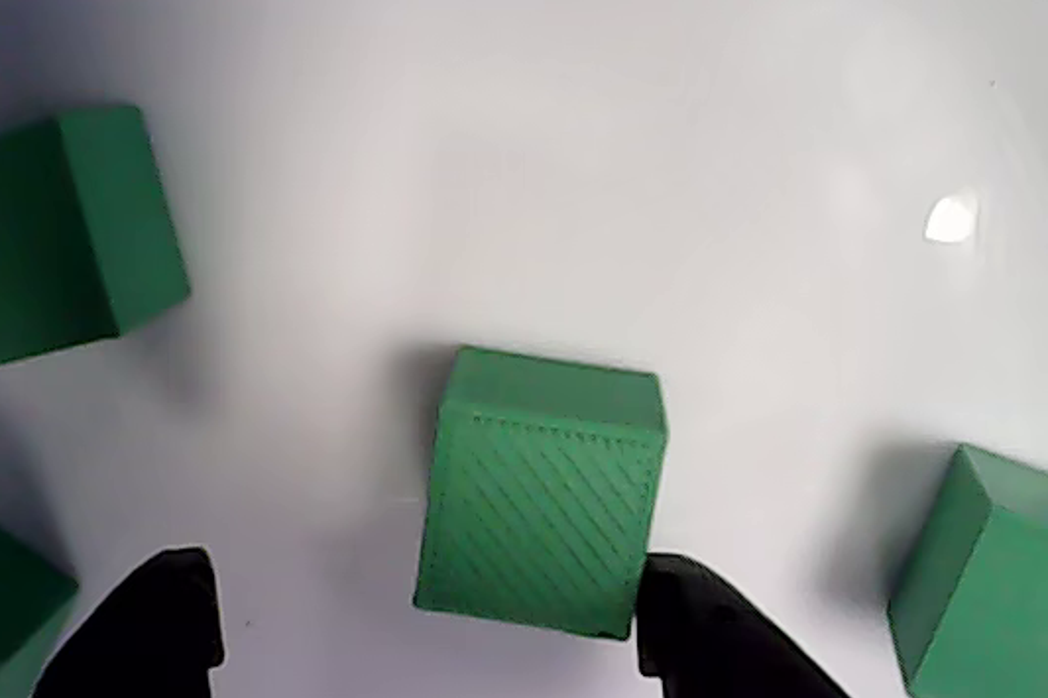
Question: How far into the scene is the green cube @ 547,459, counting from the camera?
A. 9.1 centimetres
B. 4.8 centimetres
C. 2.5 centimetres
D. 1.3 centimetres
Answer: A. 9.1 centimetres

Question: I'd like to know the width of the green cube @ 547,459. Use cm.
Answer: 1.9 centimetres

